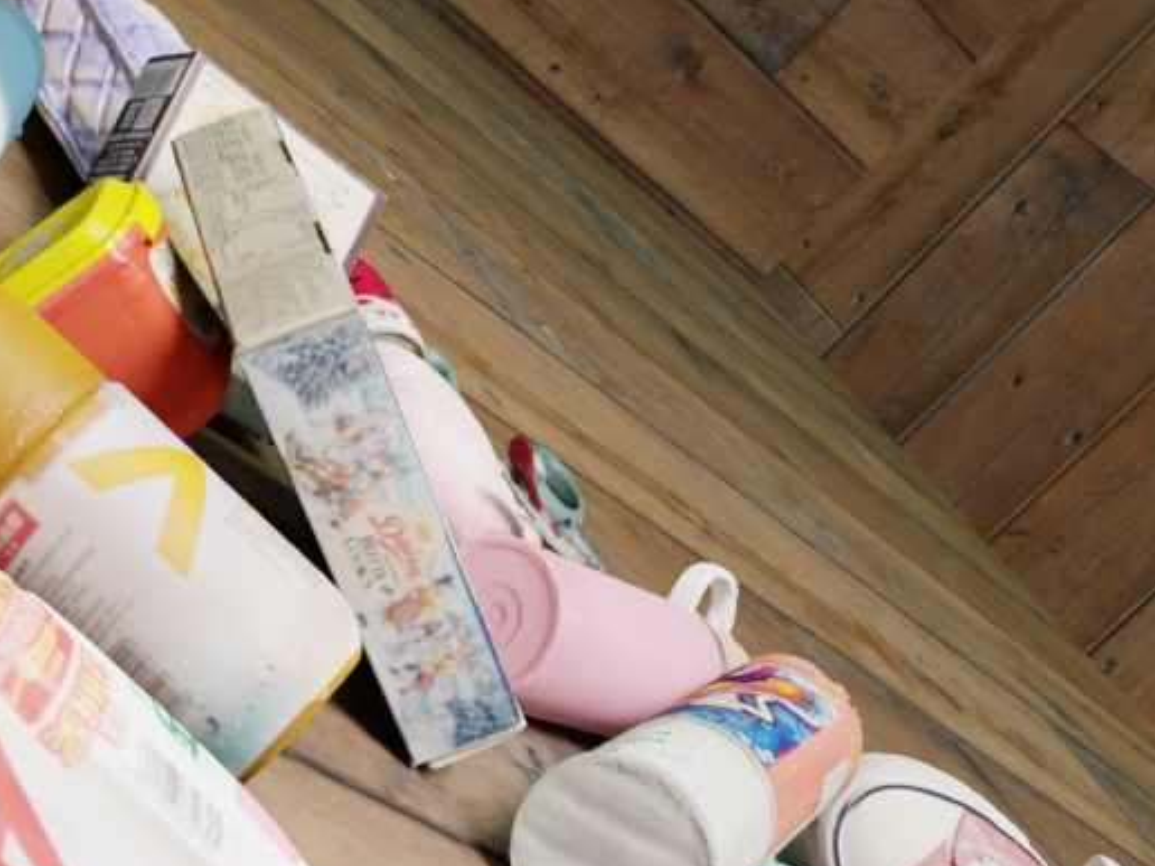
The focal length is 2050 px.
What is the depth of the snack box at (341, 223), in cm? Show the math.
Edge pixels: (130, 86), (355, 263)
True span across the view ≈ 11.9 cm
Span in pixels = sqrt((355 - 130)^2 + (263 - 86)^2) = 286 px
Distance = focal length * true span / span in pixels = 2050 * 11.9 / 286 = 85.3 cm
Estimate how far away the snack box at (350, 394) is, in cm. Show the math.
Edge pixels: (216, 123), (467, 758)
True span across the view ≈ 24.4 cm
Span in pixels = sqrt((467 - 216)^2 + (758 - 123)^2) = 683 px
Distance = focal length * true span / span in pixels = 2050 * 24.4 / 683 = 73.2 cm
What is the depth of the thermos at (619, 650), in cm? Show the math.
Edge pixels: (485, 622), (743, 654)
True span across the view ≈ 10.9 cm
Span in pixels = sqrt((743 - 485)^2 + (654 - 622)^2) = 260 px
Distance = focal length * true span / span in pixels = 2050 * 10.9 / 260 = 85.9 cm
